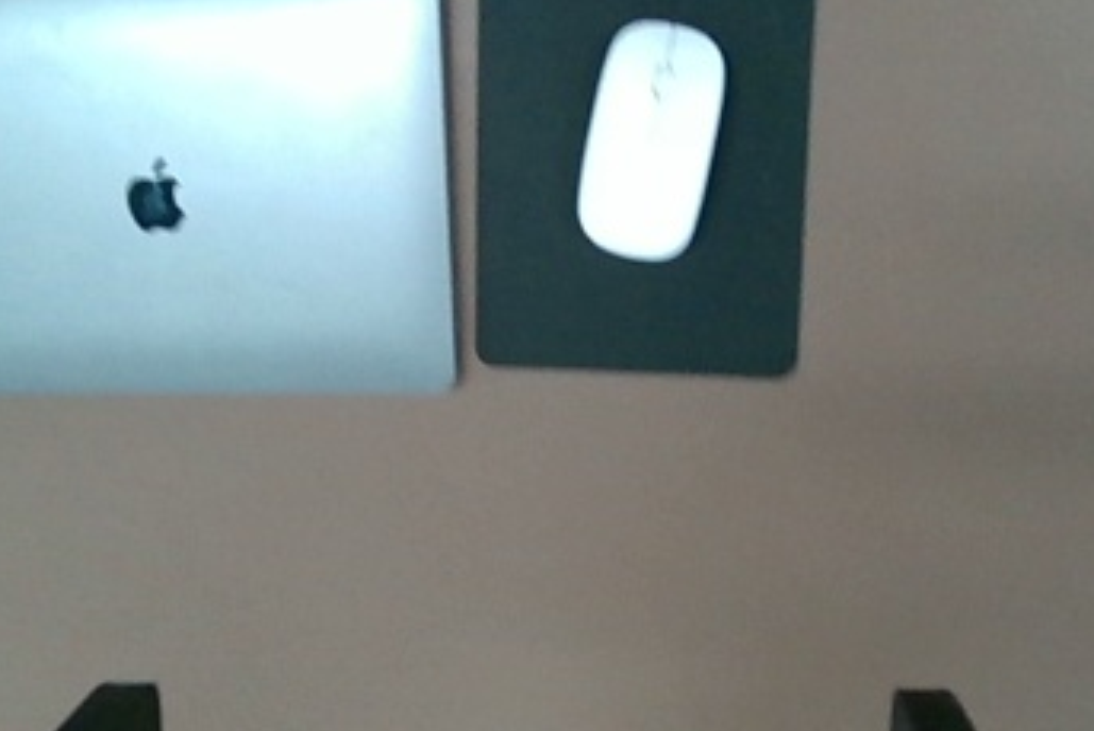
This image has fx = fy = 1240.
### If I stand where the camera is, which way do I move my hand to go from the silver laptop to the white mouse, left or right?
right

### If the white mouse tows the silver laptop behind it, which way is the pair heading in the image, right or left?
right

### Scanned at equal distance, which of the silver laptop or the white mouse would fill more pixels of a time-of-flight sensor's image?
the silver laptop

### Which is less likely to get stuck when fed through a small hole, the silver laptop or the white mouse?
the white mouse

